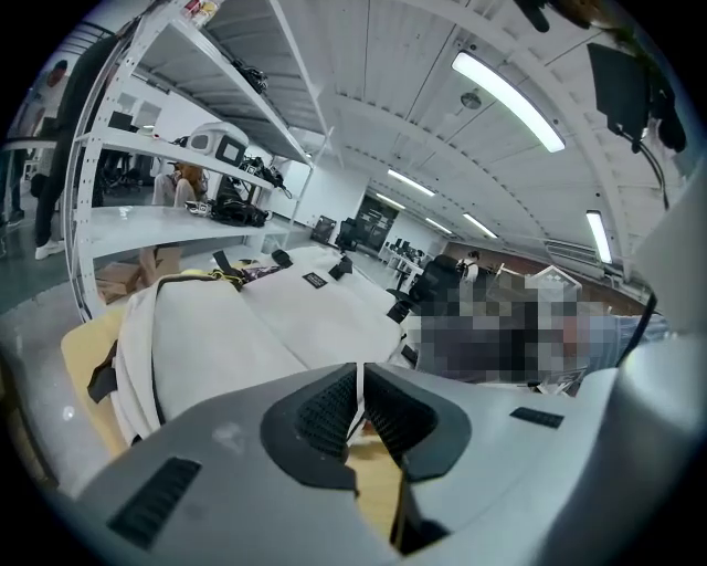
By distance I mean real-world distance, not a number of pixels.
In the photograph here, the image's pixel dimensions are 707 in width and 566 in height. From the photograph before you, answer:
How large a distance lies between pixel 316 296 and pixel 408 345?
17.8 centimetres

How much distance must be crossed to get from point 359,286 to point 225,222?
49.90 inches

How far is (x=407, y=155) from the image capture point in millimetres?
3032

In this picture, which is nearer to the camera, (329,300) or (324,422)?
(324,422)

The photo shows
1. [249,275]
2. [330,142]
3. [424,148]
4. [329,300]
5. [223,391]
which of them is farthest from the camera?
[330,142]

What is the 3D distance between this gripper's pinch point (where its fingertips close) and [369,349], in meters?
0.10

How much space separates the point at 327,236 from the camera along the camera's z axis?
5225 mm

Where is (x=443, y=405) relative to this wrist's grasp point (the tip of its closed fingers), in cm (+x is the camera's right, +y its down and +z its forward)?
(2.5, -0.6, -5.8)

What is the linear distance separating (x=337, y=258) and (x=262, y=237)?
230.7cm

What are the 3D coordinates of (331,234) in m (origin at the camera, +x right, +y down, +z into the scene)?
(-0.817, -1.541, 5.223)

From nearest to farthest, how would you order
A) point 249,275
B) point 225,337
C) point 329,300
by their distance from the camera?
point 225,337, point 329,300, point 249,275

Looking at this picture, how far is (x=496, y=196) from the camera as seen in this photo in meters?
2.63

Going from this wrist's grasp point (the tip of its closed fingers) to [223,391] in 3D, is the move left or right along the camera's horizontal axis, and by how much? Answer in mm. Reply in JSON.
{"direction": "left", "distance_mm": 119}

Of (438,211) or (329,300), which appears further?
(438,211)

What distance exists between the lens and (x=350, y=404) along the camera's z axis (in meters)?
0.09

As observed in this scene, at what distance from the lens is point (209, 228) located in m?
0.81

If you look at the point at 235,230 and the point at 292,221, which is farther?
the point at 292,221

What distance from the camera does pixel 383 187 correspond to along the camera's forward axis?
479.6 cm

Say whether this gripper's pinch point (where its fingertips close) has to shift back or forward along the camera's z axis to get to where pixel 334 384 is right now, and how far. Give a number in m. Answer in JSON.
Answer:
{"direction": "back", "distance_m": 0.033}

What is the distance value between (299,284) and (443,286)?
6.469 feet

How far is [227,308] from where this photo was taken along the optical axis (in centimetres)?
17.9

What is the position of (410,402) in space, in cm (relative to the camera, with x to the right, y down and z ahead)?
(2.3, 5.1, 6.1)

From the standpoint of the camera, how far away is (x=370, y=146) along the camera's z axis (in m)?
3.28

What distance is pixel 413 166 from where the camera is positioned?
338.0cm

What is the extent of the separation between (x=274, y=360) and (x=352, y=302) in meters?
0.17

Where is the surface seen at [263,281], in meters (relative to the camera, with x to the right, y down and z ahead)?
(-0.167, -0.003, 0.275)

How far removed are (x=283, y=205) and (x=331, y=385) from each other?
5.68 metres
